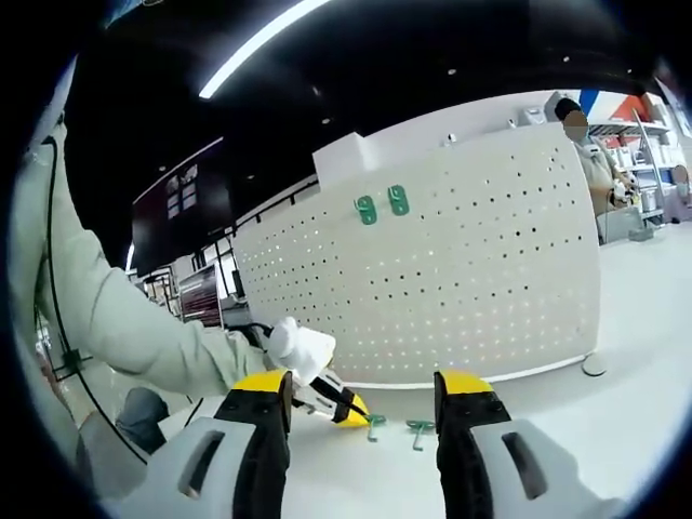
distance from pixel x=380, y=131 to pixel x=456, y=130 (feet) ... 3.4
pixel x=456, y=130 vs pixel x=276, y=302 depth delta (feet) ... 5.9
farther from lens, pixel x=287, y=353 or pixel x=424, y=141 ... pixel x=424, y=141
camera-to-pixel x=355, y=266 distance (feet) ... 1.2
